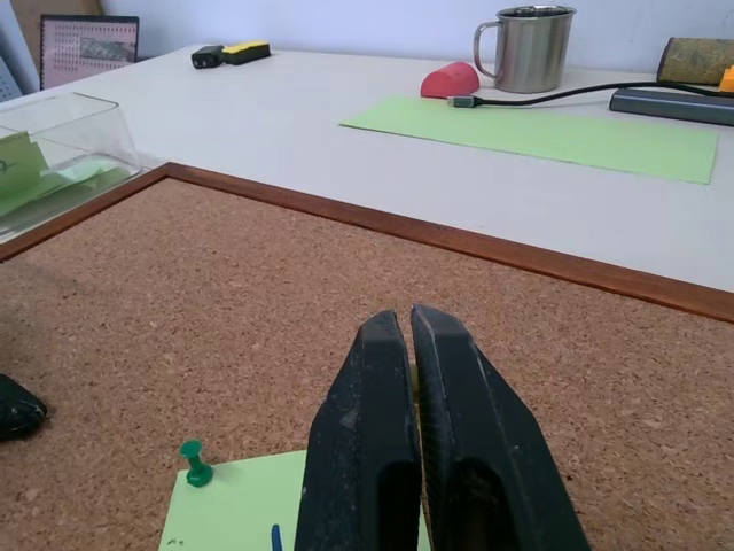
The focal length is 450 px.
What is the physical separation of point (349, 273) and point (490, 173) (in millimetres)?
158

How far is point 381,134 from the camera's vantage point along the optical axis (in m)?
0.398

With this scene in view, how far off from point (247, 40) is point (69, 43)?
1.594 feet

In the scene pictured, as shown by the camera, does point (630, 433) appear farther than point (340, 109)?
No

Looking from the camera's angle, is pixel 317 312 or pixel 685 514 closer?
pixel 685 514

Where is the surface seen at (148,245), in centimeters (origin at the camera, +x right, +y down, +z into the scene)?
(-12.2, -1.8, 25.8)

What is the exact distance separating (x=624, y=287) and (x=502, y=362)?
7.1cm

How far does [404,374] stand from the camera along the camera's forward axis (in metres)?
0.071

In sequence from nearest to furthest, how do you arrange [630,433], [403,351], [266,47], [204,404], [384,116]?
[403,351] < [630,433] < [204,404] < [384,116] < [266,47]

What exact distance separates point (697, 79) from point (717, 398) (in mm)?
417

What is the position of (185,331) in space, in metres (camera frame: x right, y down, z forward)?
(-0.077, 0.024, 0.196)

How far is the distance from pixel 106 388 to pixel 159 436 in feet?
0.122

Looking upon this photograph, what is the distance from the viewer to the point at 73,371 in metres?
0.183

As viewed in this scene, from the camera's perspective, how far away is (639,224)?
25.6 cm

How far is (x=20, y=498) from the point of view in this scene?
0.141 m

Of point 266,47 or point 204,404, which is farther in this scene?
point 266,47

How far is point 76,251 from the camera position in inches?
10.20

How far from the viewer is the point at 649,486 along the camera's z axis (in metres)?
0.128

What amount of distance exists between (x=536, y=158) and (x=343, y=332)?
0.757ft

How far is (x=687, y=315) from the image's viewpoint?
0.593ft

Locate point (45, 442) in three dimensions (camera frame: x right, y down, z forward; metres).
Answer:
(-0.111, 0.058, 0.157)

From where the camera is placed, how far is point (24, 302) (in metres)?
0.224

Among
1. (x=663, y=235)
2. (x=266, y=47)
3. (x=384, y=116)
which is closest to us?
(x=663, y=235)
